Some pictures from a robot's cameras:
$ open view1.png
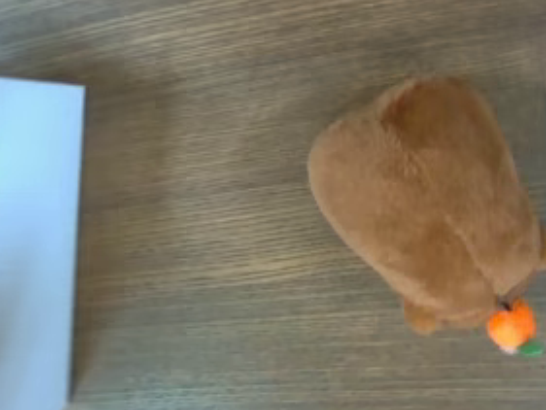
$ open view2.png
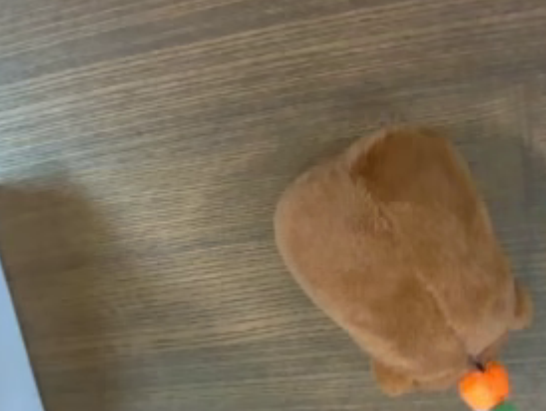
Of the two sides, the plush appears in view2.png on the right.
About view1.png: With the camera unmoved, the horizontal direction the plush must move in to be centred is left.
